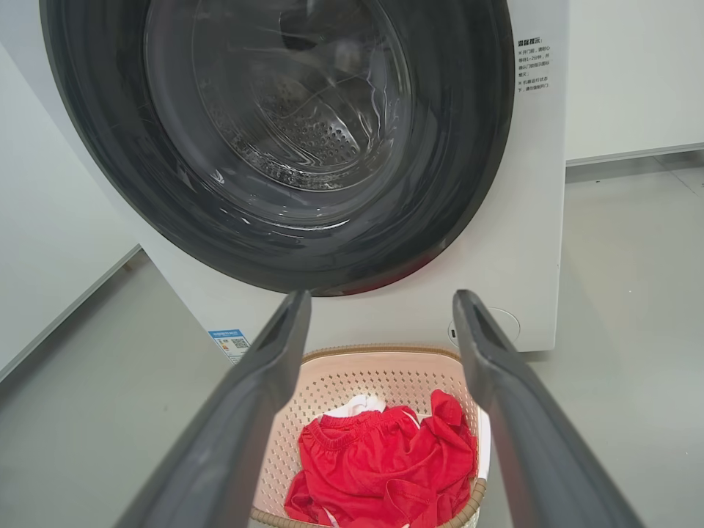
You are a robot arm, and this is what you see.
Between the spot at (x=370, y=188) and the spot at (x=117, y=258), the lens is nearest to the spot at (x=370, y=188).
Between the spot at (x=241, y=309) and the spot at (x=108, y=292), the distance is 86cm.
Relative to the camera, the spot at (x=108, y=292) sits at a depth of 125cm.
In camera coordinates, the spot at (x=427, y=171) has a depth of 41cm.
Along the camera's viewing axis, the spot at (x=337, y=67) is 42cm out.
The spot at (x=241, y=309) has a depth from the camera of 63cm.
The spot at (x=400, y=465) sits 43cm from the camera.
